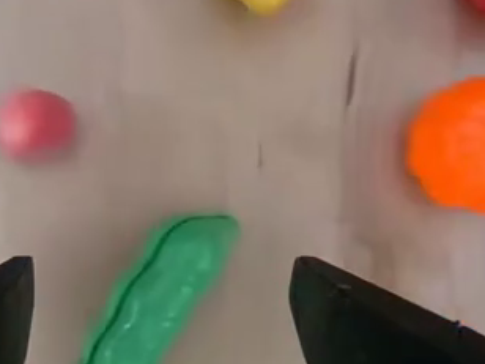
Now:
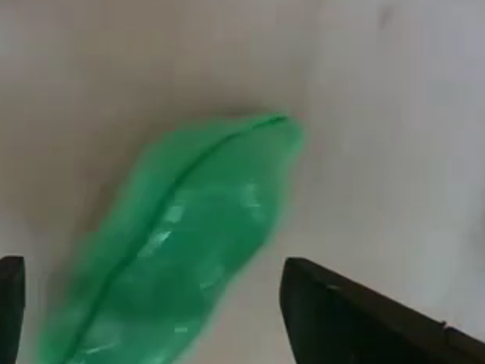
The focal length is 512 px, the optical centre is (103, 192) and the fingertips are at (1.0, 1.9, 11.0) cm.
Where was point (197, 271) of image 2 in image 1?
[177, 292]
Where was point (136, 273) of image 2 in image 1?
[141, 288]
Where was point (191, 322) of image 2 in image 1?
[174, 321]
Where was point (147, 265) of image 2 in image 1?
[148, 284]
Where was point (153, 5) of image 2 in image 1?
[144, 160]
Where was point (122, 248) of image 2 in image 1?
[133, 273]
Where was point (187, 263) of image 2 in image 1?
[171, 286]
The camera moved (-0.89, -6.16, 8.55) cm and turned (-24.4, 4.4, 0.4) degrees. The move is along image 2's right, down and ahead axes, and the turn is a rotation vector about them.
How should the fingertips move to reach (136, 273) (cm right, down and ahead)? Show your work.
Match in image 1: (141, 288)
Lens distortion: small
Without the rotation = (141, 288) rotated by (24.4, -4.4, -0.4) degrees = (101, 66)
Parallax in y = 66 - 273 = -207 px
Pixels from centre = 66 - 192 = -126 px
Depth = (focal length * move down - pixels from centre * move ahead) / parallax = (512 * (-6.16) - (-126) * 8.55) / (-207) = (-3153.92 - (-1077.3)) / (-207) = -2076.62 / (-207) = 10.0 cm
Right of the camera = (x - centre x) * depth / focal length = (136 - 103) * 10.0 / 512 = 0.6 cm
Down from the camera = (y - centre y) * depth / focal length = (273 - 192) * 10.0 / 512 = 1.6 cm
Offset = (right, down, depth) - fingertips = (0.6, 1.6, 10.0) - (1.0, 1.9, 11.0) = (-0.4, -0.3, -1.0) cm
Between the fingers? yes
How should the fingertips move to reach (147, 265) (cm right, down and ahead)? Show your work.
Match in image 1: (148, 284)
Lens distortion: small
Without the rotation = (148, 284) rotated by (24.4, -4.4, -0.4) degrees = (108, 62)
Parallax in y = 62 - 265 = -203 px
Pixels from centre = 62 - 192 = -130 px
Depth = (focal length * move down - pixels from centre * move ahead) / parallax = (512 * (-6.16) - (-130) * 8.55) / (-203) = (-3153.92 - (-1111.5)) / (-203) = -2042.42 / (-203) = 10.1 cm
Right of the camera = (x - centre x) * depth / focal length = (147 - 103) * 10.1 / 512 = 0.9 cm
Down from the camera = (y - centre y) * depth / focal length = (265 - 192) * 10.1 / 512 = 1.4 cm
Offset = (right, down, depth) - fingertips = (0.9, 1.4, 10.1) - (1.0, 1.9, 11.0) = (-0.1, -0.5, -0.9) cm
Between the fingers? yes
